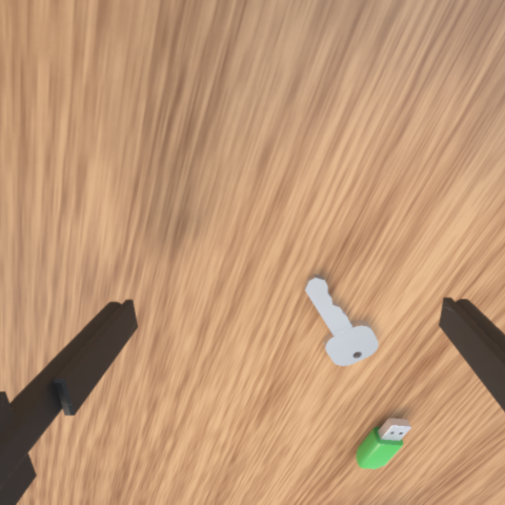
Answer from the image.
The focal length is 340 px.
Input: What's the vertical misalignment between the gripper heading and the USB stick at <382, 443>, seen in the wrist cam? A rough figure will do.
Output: I'd say 104 mm down.
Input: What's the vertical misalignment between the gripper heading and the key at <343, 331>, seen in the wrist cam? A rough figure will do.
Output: I'd say 28 mm down.
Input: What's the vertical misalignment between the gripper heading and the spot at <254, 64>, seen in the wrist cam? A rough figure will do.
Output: I'd say 63 mm up.
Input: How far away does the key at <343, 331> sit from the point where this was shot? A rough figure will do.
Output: About 136 mm.
